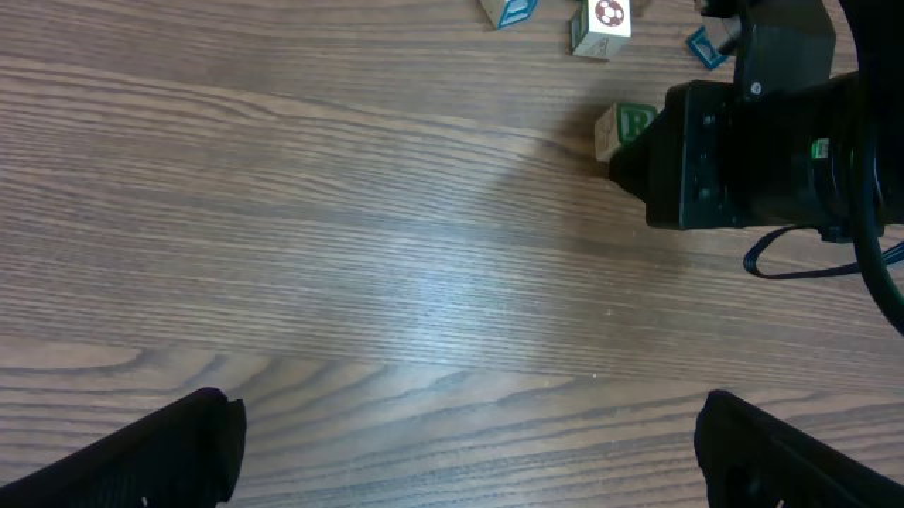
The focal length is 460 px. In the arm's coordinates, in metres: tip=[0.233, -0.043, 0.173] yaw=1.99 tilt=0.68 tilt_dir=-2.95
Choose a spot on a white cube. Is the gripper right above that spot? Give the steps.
White cube: pixel (601, 21)
Spot straight below the gripper: (395, 372)
Error right in the image ≈ 0.126 m
Error up in the image ≈ 0.229 m
Image right, in the arm's axes = (cos(yaw), sin(yaw)) = (cos(1.99), sin(1.99)) = (-0.407, 0.913)
Image up, in the arm's axes = (-sin(yaw), cos(yaw)) = (-0.913, -0.407)
Move = error right * image right + error up * image up = 0.126 * (-0.407, 0.913) + 0.229 * (-0.913, -0.407) = (-0.260, 0.022) m
Goal = tip + move = (0.233, -0.043) + (-0.260, 0.022) = (-0.027, -0.021) m
Length of the move = sqrt((-0.260)^2 + 0.022^2) = 0.261 m
Lined up (within 0.02 m)? 0.261 >= 0.02, so no
